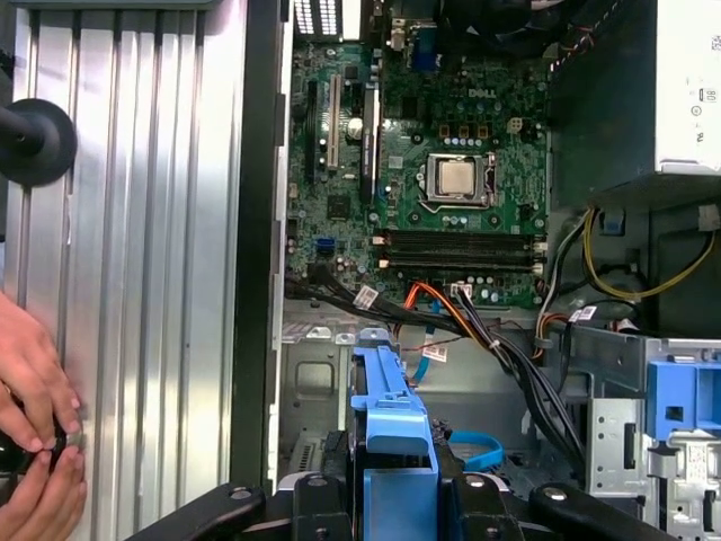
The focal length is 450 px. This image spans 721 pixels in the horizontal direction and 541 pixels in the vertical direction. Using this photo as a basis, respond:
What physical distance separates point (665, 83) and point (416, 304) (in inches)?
9.64

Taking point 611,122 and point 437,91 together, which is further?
point 437,91

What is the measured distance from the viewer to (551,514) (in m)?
0.107

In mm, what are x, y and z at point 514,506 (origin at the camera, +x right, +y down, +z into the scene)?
(40, 60, 115)

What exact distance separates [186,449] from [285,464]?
11.9cm

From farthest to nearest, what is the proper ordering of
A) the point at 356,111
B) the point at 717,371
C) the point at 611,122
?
the point at 356,111 > the point at 611,122 > the point at 717,371

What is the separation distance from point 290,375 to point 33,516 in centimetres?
25.0

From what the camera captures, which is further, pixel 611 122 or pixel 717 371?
pixel 611 122

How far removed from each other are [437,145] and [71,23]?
0.376 meters

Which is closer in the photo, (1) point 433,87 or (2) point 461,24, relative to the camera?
(2) point 461,24

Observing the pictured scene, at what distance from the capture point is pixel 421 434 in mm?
130

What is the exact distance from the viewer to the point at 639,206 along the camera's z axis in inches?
15.71

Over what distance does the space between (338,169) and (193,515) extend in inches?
13.82

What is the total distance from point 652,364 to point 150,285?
415 millimetres

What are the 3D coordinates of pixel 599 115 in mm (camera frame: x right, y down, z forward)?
(189, -126, 347)

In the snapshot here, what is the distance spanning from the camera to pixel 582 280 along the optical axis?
1.408 feet

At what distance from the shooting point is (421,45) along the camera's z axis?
1.305 feet

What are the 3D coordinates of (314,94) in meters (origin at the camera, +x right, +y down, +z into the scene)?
(-0.041, -0.170, 0.414)

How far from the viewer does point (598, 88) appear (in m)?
0.350

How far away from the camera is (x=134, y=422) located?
0.425 metres

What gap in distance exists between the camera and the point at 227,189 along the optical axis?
0.432 meters

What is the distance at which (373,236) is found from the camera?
399mm

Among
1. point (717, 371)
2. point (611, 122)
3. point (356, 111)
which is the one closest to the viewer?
point (717, 371)
